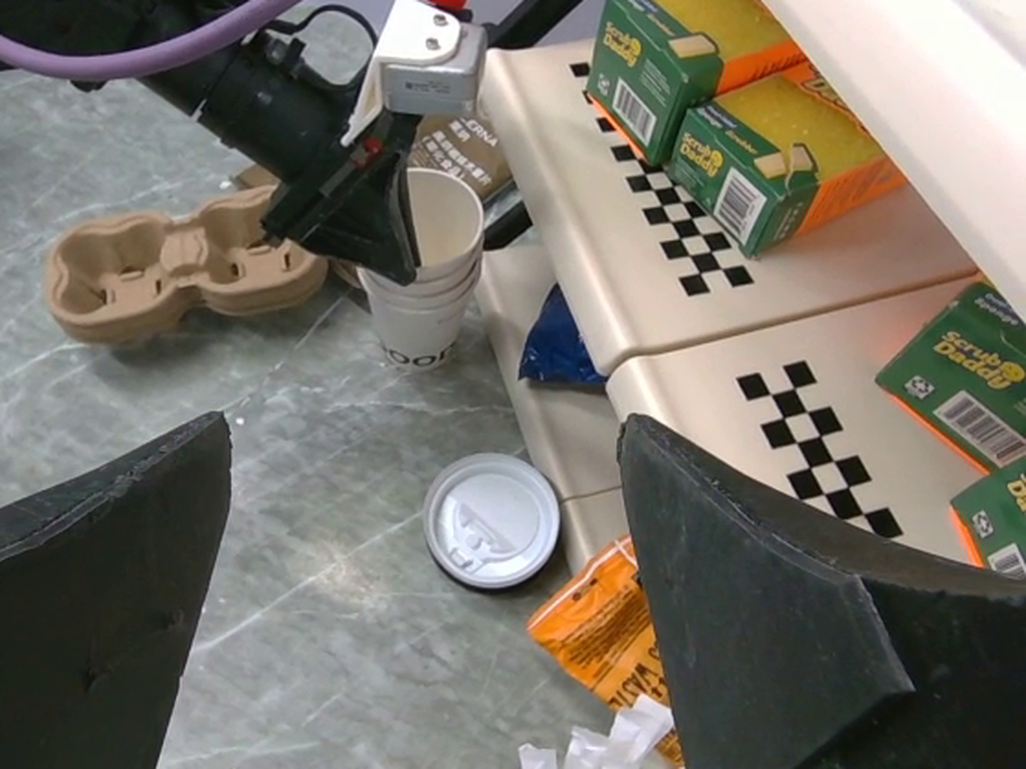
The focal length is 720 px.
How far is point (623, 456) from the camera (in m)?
0.15
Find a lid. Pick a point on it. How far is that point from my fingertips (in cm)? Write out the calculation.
Where the fingertips would meet: pixel (426, 429), depth ≈ 14.9 cm
Lid: pixel (489, 509), depth ≈ 50.4 cm
Ahead = object depth - fingertip depth = 50.4 - 14.9 = 35.5 cm
Right of the fingertips ≈ 3.1 cm
Down from the fingertips ≈ 10.0 cm
Straight-line distance = √(ahead² + right² + down²) = √(35.5² + 3.1² + 10.0²) = 37.0 cm
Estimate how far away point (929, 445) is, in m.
0.32
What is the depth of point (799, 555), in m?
0.08
